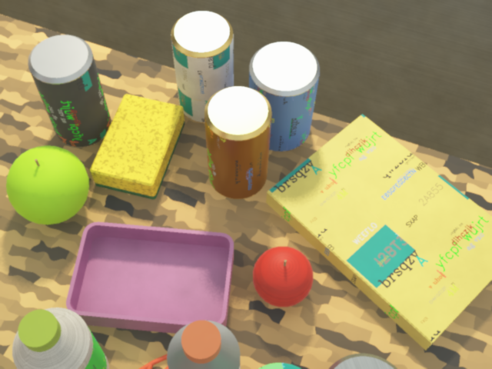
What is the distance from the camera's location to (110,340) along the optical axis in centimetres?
63.1

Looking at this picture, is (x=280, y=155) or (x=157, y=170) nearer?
(x=157, y=170)

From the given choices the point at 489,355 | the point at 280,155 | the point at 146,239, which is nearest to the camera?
the point at 489,355

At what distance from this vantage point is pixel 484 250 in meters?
0.660

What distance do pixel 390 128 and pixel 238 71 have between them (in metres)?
0.334

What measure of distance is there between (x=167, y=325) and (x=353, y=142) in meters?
0.290

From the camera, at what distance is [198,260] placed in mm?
673

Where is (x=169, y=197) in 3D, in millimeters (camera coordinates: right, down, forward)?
(-85, 15, 714)

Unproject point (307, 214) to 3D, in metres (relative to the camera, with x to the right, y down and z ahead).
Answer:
(0.065, 0.031, 0.679)

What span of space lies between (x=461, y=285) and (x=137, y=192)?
1.159ft

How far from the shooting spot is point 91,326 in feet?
2.094

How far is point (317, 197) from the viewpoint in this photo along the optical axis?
69.0 cm

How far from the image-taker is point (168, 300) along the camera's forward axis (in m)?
0.650

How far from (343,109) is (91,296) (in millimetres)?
795

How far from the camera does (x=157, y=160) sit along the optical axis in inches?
27.60

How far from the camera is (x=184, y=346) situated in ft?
1.586

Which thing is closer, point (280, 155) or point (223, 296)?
point (223, 296)

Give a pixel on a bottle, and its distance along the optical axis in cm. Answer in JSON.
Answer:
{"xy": [204, 347], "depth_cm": 48.3}
